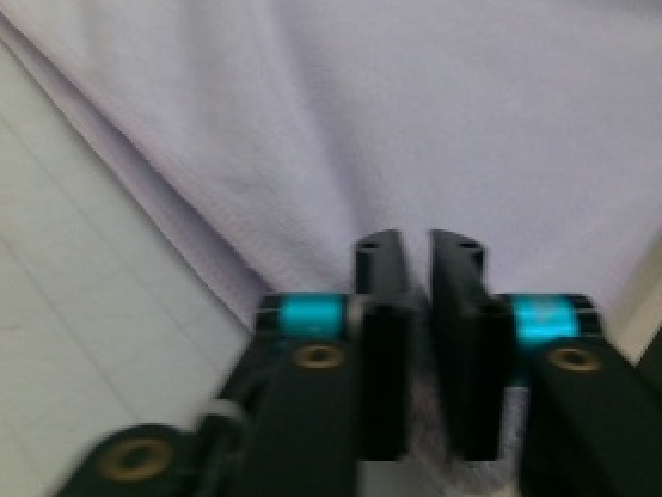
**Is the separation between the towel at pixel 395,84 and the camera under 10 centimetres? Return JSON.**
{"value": false}

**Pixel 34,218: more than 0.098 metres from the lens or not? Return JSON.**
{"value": true}

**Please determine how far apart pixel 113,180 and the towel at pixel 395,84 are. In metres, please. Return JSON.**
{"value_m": 0.110}

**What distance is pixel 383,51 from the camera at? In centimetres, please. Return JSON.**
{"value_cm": 21.7}

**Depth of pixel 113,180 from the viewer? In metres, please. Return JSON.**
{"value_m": 0.162}

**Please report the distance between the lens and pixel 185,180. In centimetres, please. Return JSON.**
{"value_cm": 15.9}

